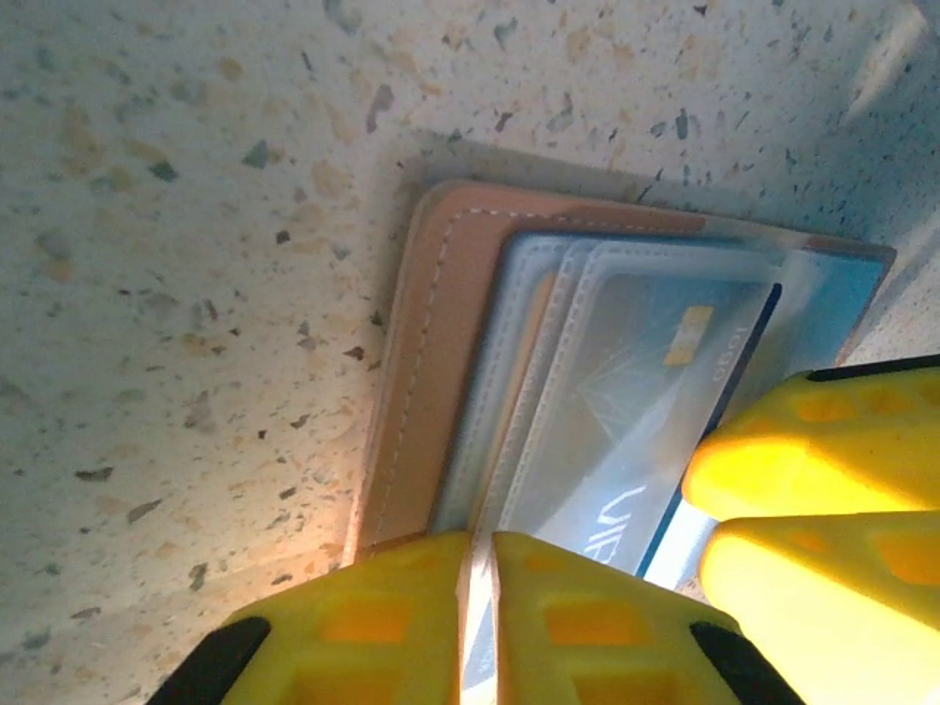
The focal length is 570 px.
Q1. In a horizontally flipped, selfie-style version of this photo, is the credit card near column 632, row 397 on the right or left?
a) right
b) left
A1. b

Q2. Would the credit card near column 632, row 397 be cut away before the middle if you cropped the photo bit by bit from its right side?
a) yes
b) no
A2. a

